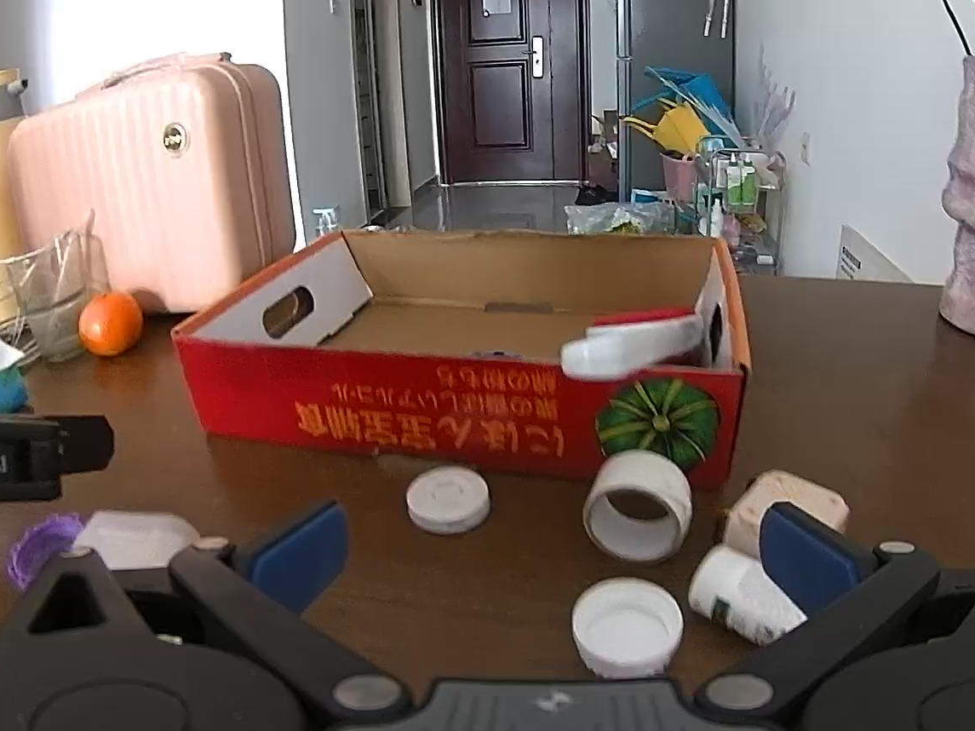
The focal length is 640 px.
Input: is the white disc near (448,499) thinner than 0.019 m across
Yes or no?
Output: No.
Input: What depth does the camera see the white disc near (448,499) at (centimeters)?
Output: 30.2 cm.
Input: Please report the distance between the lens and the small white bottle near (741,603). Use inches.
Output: 8.6 in.
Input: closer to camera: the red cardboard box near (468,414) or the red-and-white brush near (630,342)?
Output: The red-and-white brush.
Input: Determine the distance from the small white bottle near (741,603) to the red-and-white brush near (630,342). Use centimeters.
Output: 11.1 cm.
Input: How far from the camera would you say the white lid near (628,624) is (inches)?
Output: 8.7 in.
